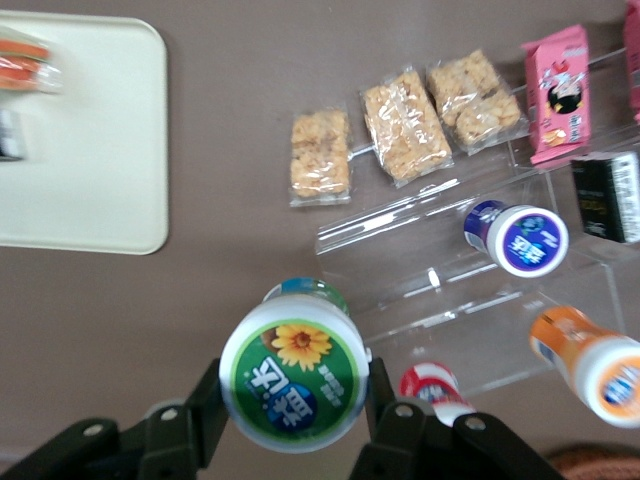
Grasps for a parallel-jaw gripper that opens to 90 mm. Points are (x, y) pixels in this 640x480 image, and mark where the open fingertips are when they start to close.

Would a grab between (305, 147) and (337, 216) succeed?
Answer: No

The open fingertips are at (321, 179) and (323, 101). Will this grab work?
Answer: No

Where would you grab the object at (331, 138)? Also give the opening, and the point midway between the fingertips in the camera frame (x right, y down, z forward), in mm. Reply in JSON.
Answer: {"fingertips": [[283, 154], [360, 154]], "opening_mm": 86, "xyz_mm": [-3, -96, 427]}

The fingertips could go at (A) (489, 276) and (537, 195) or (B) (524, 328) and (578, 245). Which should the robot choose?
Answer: A

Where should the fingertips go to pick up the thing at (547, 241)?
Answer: [[495, 278], [532, 193]]

